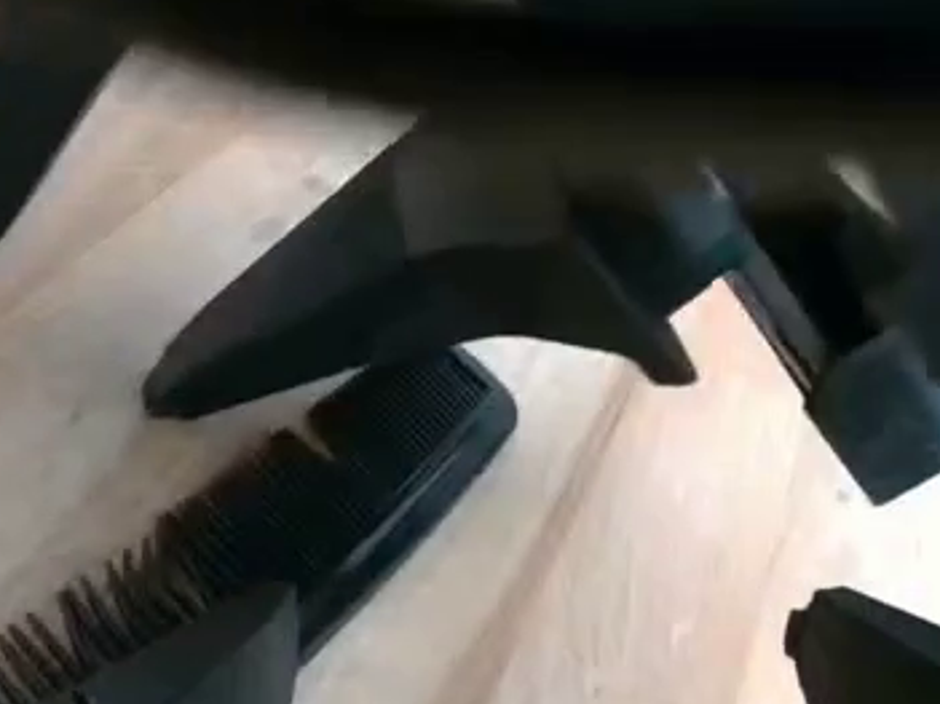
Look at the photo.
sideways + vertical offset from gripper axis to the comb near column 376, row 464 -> 24 mm to the left and 10 mm up
